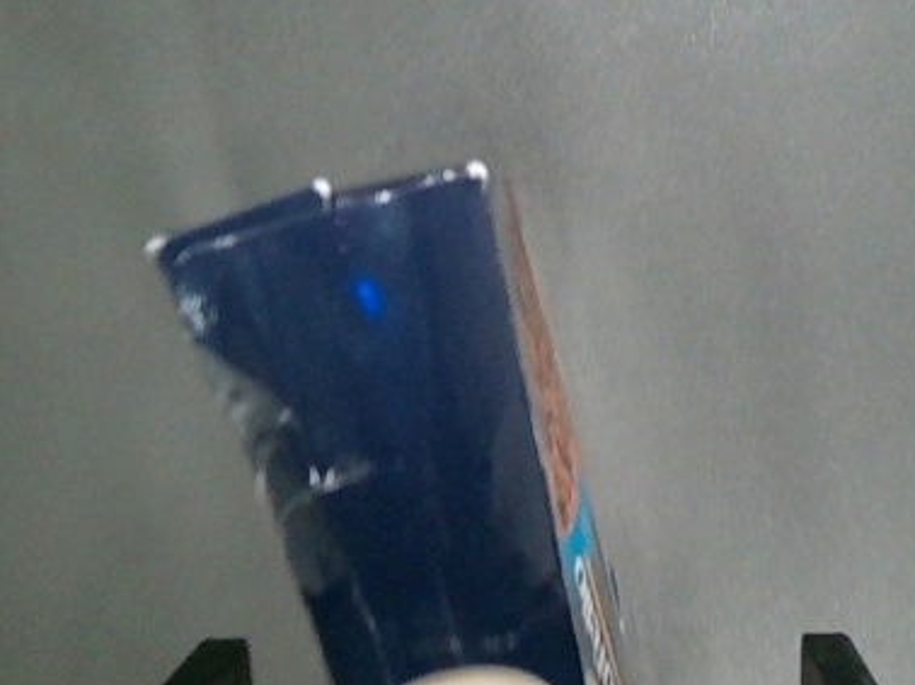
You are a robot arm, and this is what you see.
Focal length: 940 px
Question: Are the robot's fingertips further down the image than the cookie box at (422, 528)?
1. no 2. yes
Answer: 2

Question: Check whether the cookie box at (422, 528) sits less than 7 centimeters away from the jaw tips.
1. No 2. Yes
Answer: 2

